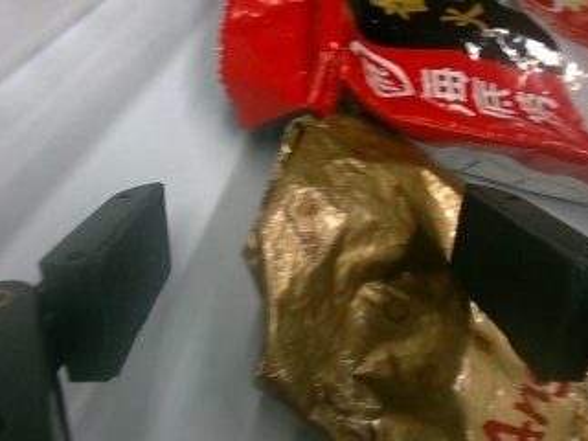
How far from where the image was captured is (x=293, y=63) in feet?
0.38

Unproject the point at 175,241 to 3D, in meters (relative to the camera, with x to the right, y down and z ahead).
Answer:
(-0.032, 0.006, 0.108)

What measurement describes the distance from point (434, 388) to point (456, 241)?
32 millimetres

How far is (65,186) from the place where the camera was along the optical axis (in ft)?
0.34

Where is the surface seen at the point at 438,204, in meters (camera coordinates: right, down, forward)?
(0.034, -0.004, 0.096)

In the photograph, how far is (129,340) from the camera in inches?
2.81

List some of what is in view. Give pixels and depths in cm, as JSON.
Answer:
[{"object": "crinkled gold snack packet", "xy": [362, 304], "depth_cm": 8.3}]

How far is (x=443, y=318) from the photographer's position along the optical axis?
0.09 metres

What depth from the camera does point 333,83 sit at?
11.3 centimetres

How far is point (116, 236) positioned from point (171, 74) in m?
0.09

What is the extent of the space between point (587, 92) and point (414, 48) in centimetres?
7.1

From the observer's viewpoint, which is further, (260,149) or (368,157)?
(260,149)

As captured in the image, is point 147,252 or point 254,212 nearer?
point 147,252

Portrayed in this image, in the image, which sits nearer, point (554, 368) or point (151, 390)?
point (554, 368)

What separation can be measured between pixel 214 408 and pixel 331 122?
0.07 m

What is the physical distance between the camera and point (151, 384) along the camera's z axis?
0.294 feet

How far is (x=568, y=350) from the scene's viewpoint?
68 millimetres

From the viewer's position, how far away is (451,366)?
8.1 cm
